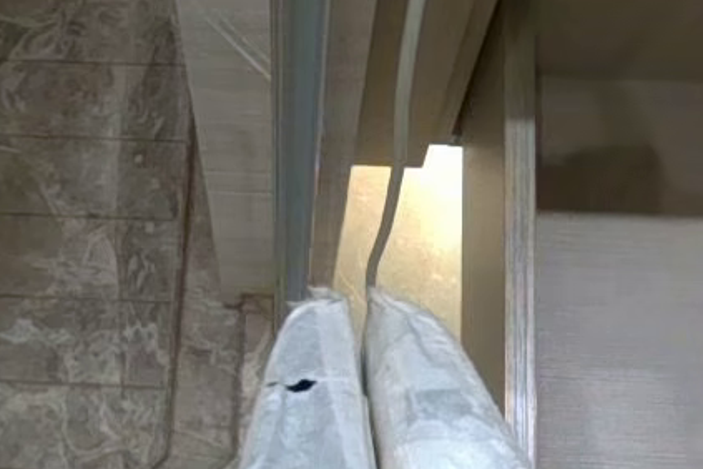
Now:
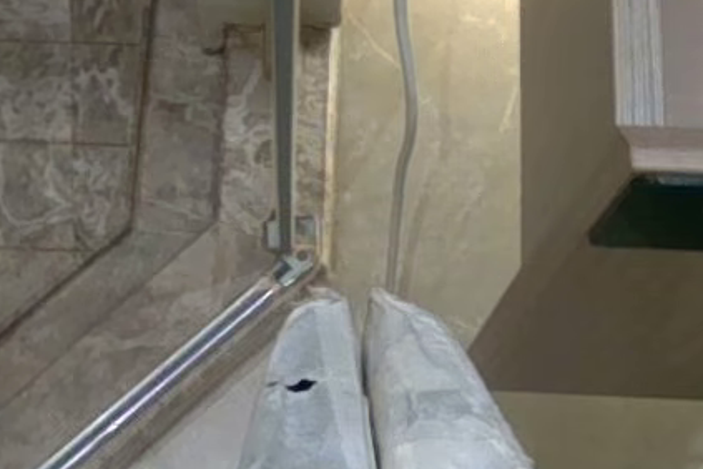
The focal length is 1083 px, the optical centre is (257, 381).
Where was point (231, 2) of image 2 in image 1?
[247, 272]
